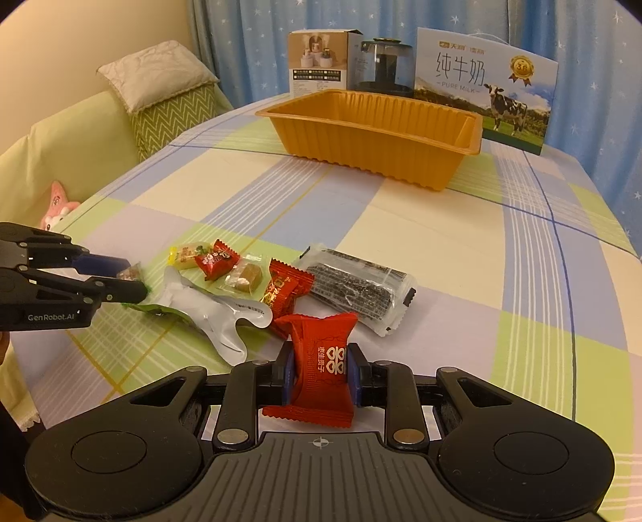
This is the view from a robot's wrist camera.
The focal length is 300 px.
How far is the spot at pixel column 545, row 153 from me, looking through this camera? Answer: about 44.6 cm
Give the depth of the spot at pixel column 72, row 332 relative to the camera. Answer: about 19.4 cm
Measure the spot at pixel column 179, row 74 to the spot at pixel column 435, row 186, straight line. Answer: about 120.3 cm
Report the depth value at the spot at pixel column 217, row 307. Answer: about 18.2 cm
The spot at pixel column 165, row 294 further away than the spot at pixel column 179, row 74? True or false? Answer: false
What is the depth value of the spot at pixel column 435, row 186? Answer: about 30.7 cm
